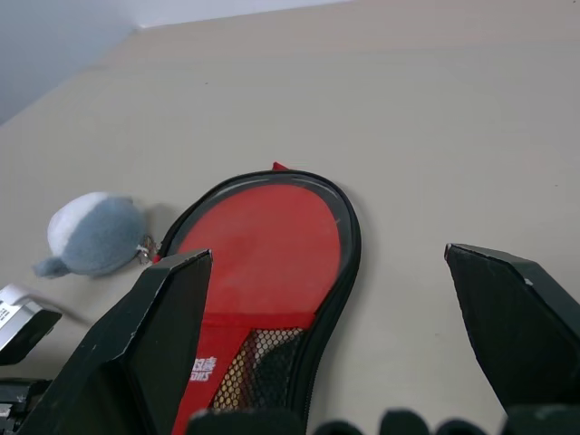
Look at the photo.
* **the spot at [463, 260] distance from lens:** 9.5 cm
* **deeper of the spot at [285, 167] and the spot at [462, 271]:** the spot at [285, 167]
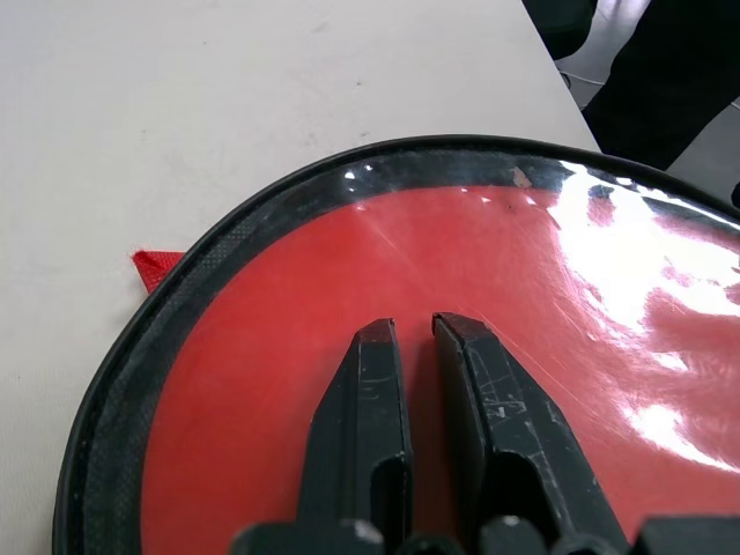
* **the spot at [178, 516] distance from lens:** 8.7 cm
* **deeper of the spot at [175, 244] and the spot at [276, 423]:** the spot at [175, 244]
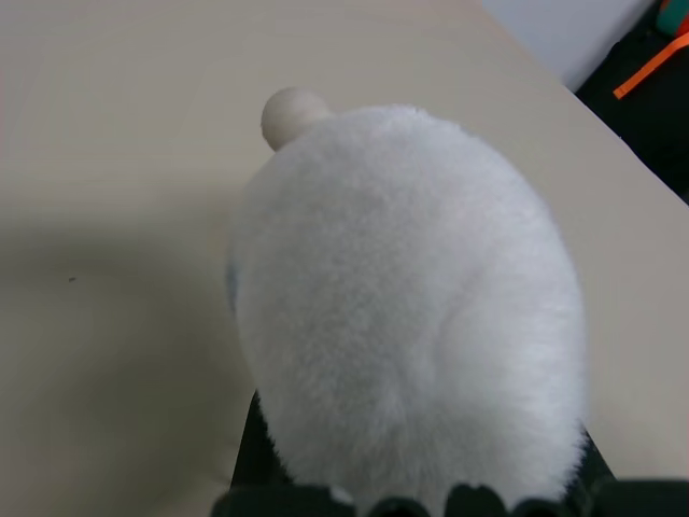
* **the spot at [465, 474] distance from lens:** 6.6 cm
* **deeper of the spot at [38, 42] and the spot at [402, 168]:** the spot at [38, 42]
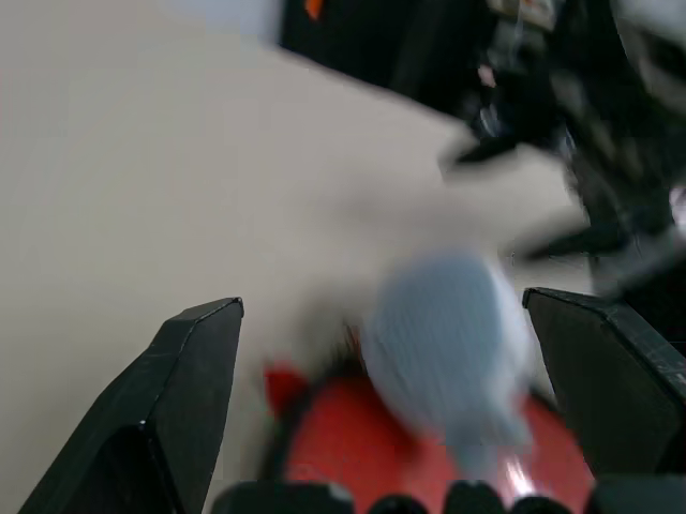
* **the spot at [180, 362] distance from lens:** 6.9 cm
